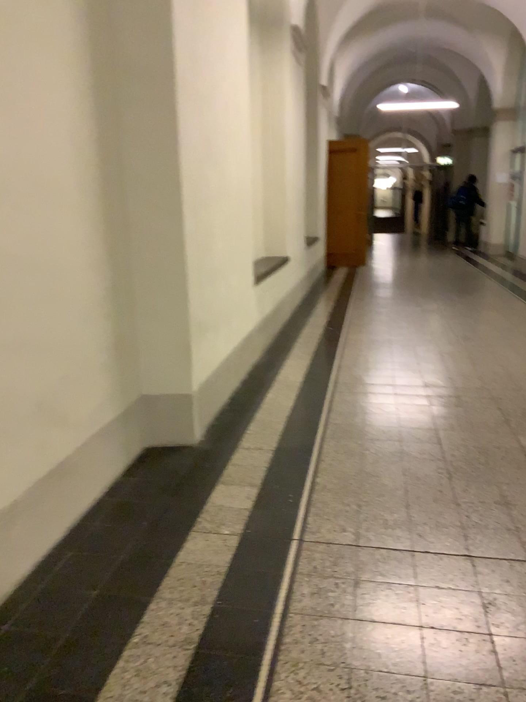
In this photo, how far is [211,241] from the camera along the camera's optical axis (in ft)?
11.2

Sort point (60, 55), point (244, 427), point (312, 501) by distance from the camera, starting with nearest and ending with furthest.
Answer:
point (60, 55) < point (312, 501) < point (244, 427)

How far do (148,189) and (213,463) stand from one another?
1397mm

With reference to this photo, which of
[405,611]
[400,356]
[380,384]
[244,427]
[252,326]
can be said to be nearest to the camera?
[405,611]

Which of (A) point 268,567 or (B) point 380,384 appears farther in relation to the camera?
(B) point 380,384

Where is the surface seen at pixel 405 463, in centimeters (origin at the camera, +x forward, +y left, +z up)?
(286, -71, -59)

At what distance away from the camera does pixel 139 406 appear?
3.01m

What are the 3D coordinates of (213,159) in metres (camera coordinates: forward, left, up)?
(3.40, 0.28, 1.08)

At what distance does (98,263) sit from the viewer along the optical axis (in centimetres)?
255

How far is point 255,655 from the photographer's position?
1626mm

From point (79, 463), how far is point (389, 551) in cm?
127

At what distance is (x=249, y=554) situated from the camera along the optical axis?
2.15m

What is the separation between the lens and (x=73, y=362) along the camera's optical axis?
2.35m

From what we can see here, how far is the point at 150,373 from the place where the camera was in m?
3.00

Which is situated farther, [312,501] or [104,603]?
[312,501]

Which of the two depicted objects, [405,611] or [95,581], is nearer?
[405,611]

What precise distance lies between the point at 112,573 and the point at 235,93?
2.82 metres

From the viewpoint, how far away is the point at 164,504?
2.51m

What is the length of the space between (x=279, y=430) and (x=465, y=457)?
3.35ft

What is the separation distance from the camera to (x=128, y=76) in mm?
2721

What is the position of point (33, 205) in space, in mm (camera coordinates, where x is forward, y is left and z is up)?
(2016, 795, 477)

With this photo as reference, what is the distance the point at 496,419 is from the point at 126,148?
260cm

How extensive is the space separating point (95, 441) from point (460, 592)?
5.16ft
